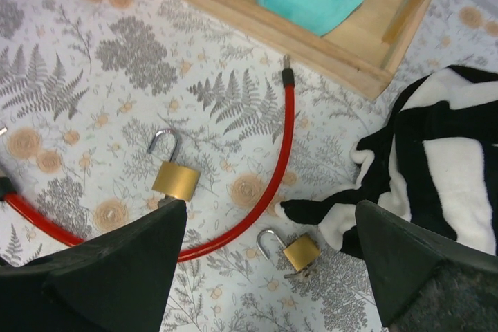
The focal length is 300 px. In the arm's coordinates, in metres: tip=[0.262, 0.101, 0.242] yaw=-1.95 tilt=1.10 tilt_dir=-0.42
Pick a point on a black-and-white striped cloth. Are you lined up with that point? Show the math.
Black-and-white striped cloth: at (460, 162)
Going straight down, the gripper lands at: (258, 224)
Error right in the image ≈ 0.208 m
Error up in the image ≈ 0.059 m
Image right, in the arm's axes = (cos(yaw), sin(yaw)) = (cos(-1.95), sin(-1.95)) = (-0.370, -0.929)
Image up, in the arm's axes = (-sin(yaw), cos(yaw)) = (0.929, -0.370)
Move = error right * image right + error up * image up = 0.208 * (-0.370, -0.929) + 0.059 * (0.929, -0.370) = (-0.022, -0.215) m
New position = tip + move = (0.262, 0.101) + (-0.022, -0.215) = (0.240, -0.114) m
Distance to move = sqrt((-0.022)^2 + (-0.215)^2) = 0.216 m
Lined up (within 0.02 m)? 0.216 >= 0.02, so no
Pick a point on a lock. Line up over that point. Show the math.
Lock: at (303, 252)
Going straight down, the gripper lands at: (258, 224)
Error right in the image ≈ 0.055 m
Error up in the image ≈ -0.033 m
Image right, in the arm's axes = (cos(yaw), sin(yaw)) = (cos(-1.95), sin(-1.95)) = (-0.370, -0.929)
Image up, in the arm's axes = (-sin(yaw), cos(yaw)) = (0.929, -0.370)
Move = error right * image right + error up * image up = 0.055 * (-0.370, -0.929) + (-0.033) * (0.929, -0.370) = (-0.051, -0.039) m
New position = tip + move = (0.262, 0.101) + (-0.051, -0.039) = (0.211, 0.062) m
Distance to move = sqrt((-0.051)^2 + (-0.039)^2) = 0.064 m
Lined up before moving (within 0.02 m)? 0.064 >= 0.02, so no
